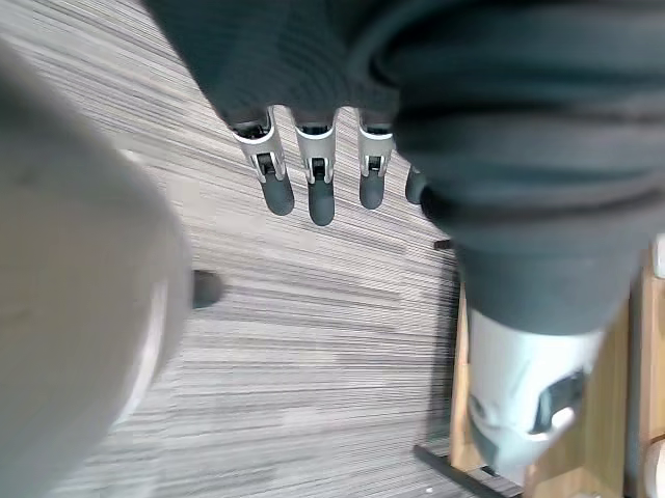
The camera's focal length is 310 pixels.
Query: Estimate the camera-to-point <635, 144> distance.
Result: 4.4 centimetres
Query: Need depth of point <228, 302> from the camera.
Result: 56.1 centimetres
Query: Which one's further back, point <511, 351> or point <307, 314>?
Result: point <307, 314>
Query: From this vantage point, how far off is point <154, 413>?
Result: 49.0 centimetres
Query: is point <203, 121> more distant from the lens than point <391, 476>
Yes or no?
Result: no
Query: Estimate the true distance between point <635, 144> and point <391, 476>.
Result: 89.1 centimetres
